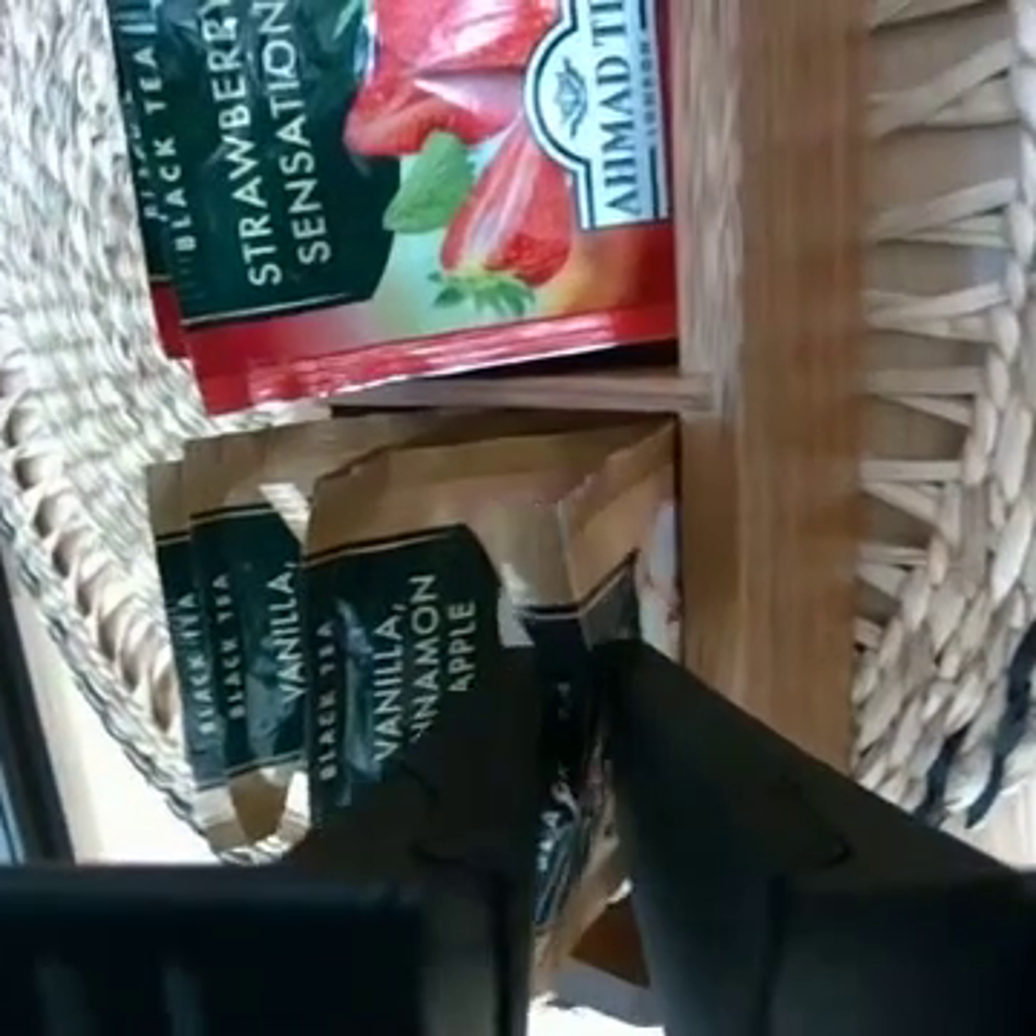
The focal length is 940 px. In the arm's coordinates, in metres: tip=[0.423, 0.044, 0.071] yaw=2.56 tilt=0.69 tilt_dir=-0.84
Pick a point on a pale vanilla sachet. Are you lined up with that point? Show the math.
Pale vanilla sachet: pixel (404, 648)
Where the gripper would land if lowered vertically: (673, 642)
Gap right in the image ~ -0.022 m
Gap up in the image ~ 0.002 m
Image right, in the arm's axes = (cos(yaw), sin(yaw)) = (cos(2.56), sin(2.56)) = (-0.836, 0.549)
Image up, in the arm's axes = (-sin(yaw), cos(yaw)) = (-0.549, -0.836)
Move = gap right * image right + gap up * image up = -0.022 * (-0.836, 0.549) + 0.002 * (-0.549, -0.836) = (0.017, -0.014) m
Goal = tip + move = (0.423, 0.044) + (0.017, -0.014) = (0.440, 0.030) m
Length of the move = sqrt(0.017**2 + (-0.014)**2) = 0.022 m
Lined up (within 0.02 m)? 0.022 >= 0.02, so no
